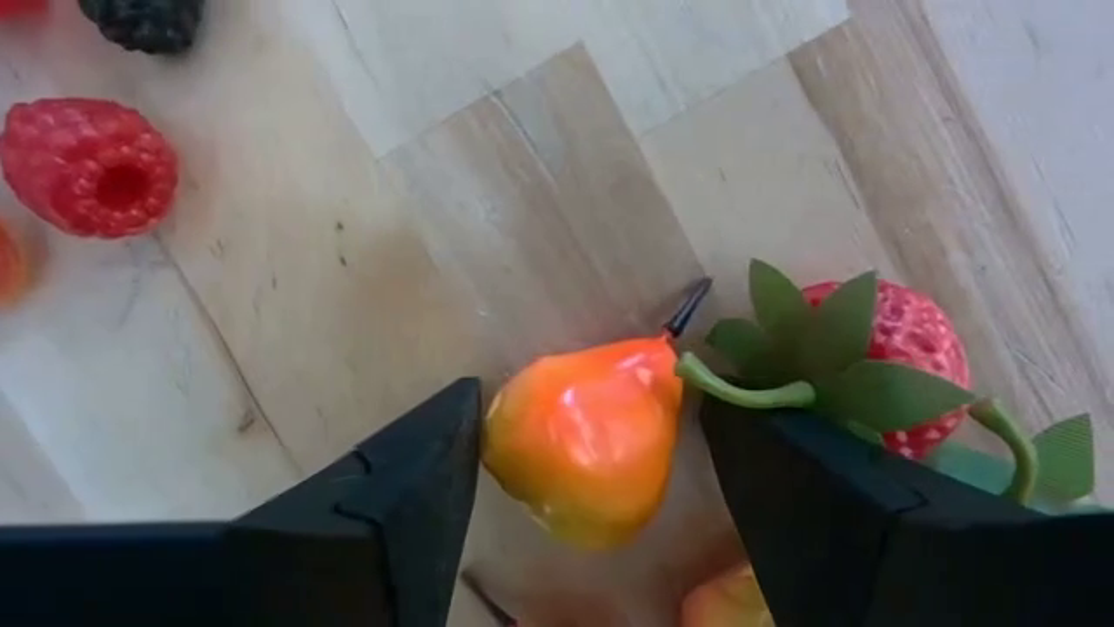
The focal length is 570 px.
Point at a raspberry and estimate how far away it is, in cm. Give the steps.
Location: (87, 166)
Edge pixels: (89, 100), (89, 235)
Size in the image = 235 - 100 = 135 px
Actual size ≈ 2.2 cm
Depth = focal length * actual size / size in the image = 570 * 2.2 / 135 = 9.3 cm
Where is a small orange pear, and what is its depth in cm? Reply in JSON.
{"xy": [583, 434], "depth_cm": 8.8}
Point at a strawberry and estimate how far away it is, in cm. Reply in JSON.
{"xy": [897, 356], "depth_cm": 8.3}
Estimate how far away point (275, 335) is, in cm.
11.0
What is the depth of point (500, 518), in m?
0.115
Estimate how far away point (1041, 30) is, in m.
0.100
